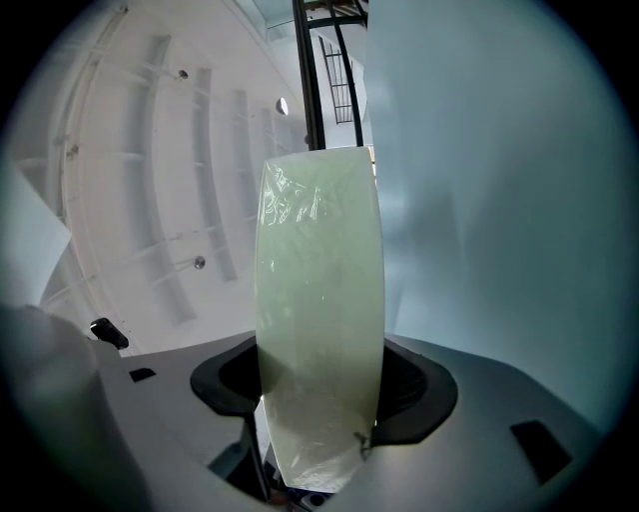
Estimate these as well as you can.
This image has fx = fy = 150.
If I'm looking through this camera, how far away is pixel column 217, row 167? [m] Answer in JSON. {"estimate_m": 2.8}
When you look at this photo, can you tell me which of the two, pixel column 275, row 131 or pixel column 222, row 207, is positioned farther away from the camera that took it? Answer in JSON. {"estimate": "pixel column 275, row 131"}
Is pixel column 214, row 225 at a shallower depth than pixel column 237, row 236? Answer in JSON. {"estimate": true}
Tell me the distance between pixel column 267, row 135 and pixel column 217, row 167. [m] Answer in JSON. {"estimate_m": 2.5}
